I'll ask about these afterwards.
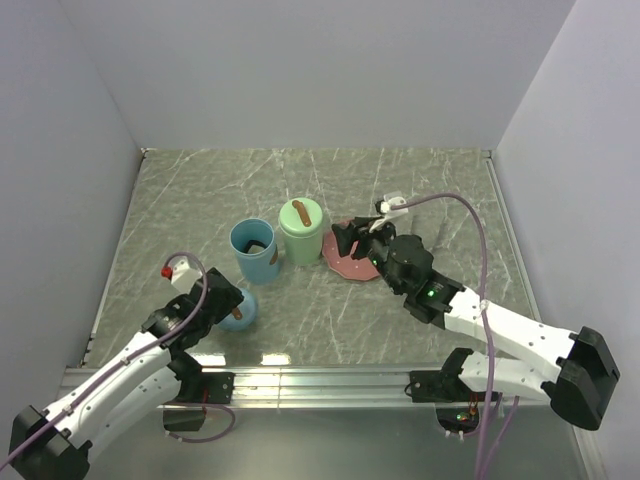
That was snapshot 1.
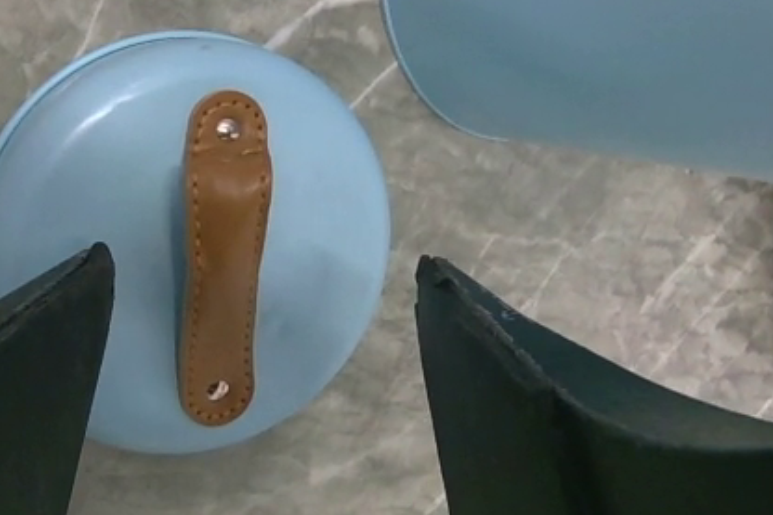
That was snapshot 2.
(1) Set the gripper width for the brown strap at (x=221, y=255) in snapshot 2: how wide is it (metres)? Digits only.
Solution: 0.018
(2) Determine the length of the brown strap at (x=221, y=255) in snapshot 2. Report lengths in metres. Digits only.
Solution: 0.083
